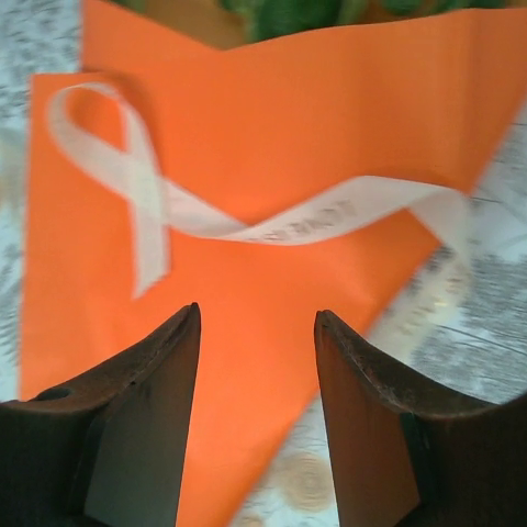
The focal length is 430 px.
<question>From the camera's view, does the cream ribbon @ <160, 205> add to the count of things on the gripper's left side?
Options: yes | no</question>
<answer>yes</answer>
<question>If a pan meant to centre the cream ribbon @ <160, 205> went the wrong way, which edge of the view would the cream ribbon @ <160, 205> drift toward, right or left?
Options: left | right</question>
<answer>left</answer>
